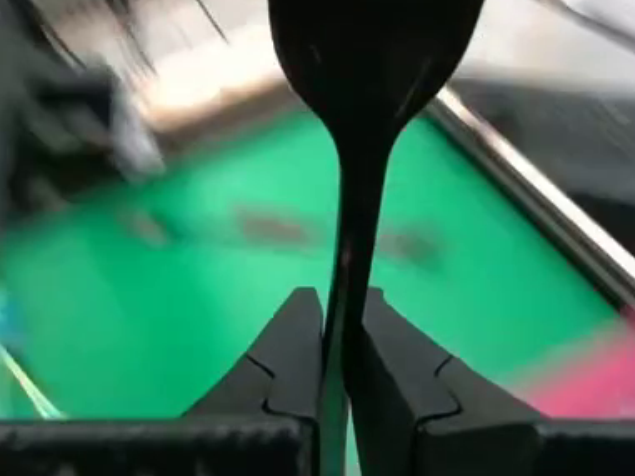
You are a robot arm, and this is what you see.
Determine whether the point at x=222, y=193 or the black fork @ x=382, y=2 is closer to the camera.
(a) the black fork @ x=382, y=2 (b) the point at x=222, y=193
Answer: (a)
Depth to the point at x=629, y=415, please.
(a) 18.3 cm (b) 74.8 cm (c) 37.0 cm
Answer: (c)
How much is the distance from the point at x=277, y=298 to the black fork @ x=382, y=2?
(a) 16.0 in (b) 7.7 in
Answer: (a)
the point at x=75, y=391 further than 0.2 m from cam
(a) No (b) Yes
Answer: (b)
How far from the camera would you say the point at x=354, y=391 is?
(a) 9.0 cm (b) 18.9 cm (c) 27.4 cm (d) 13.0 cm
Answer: (a)
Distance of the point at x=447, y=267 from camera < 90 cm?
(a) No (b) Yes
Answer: (b)
